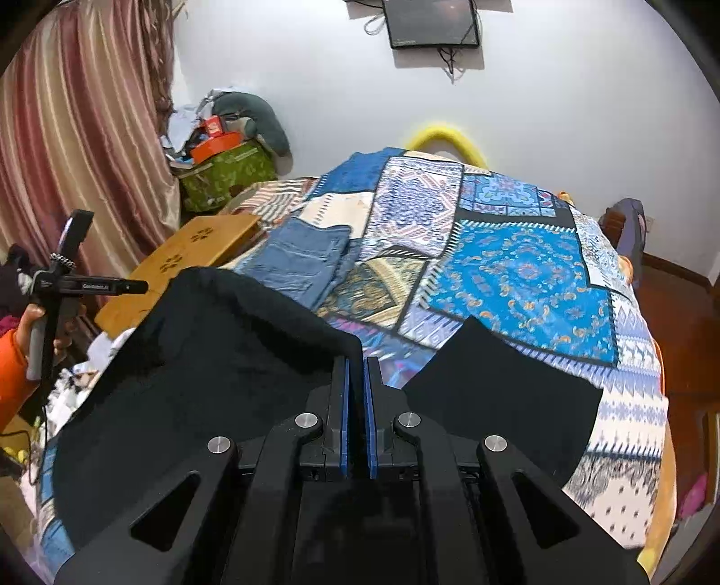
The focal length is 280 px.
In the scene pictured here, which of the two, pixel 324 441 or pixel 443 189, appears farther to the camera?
pixel 443 189

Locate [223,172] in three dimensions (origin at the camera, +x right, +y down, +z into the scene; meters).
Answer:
(-0.682, -0.671, 1.252)

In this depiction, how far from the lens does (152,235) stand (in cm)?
130.6

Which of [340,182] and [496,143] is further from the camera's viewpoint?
[496,143]

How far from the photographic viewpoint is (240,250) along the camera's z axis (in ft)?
2.31

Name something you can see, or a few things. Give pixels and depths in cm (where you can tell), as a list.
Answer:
- tan wooden lap board [180,266]
- blue patchwork bedspread [516,275]: 32.8 cm

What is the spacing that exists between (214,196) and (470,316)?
5.000ft

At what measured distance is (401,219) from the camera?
18.96 inches

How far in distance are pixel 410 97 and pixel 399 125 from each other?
0.539 ft

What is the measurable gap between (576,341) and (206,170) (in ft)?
5.33

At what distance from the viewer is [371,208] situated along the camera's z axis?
1.746 feet

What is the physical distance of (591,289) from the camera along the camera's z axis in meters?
0.27

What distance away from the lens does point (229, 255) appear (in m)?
0.67

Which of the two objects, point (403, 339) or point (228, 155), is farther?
point (228, 155)

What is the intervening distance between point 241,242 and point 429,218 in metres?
0.49

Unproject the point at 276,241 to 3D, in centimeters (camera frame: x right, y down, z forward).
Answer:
(-14.2, -10.6, 49.4)

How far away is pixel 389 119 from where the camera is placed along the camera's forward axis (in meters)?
1.17

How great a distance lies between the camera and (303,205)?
615 mm
